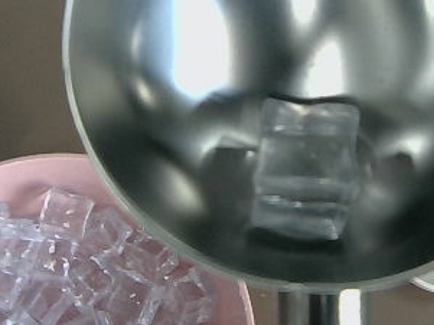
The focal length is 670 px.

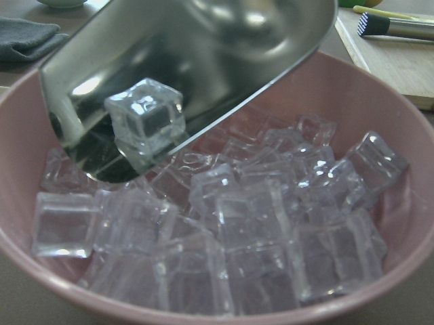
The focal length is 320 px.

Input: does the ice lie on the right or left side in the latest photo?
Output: Left.
